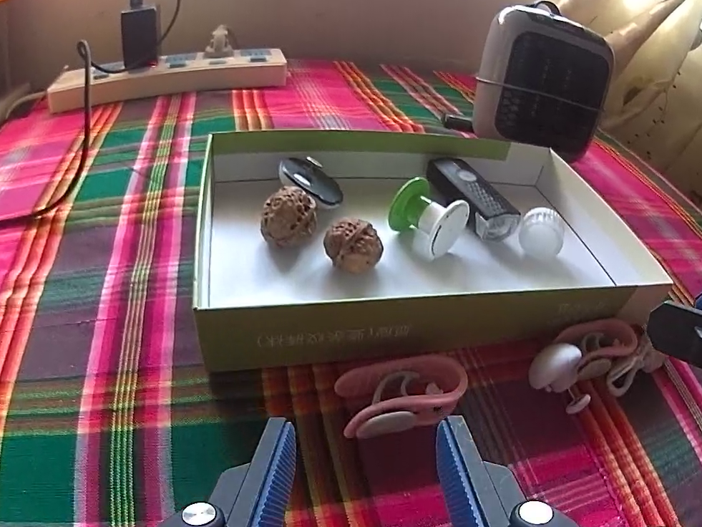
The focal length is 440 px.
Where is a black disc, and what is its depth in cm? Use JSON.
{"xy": [311, 181], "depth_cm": 23.4}
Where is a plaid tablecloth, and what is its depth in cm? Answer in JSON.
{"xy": [28, 417], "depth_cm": 13.6}
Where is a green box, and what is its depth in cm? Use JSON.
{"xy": [365, 331], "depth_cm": 16.5}
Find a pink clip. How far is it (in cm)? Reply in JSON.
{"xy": [401, 396], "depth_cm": 15.6}
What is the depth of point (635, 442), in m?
0.17
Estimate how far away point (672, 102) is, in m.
0.59
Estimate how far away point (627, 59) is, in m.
0.47
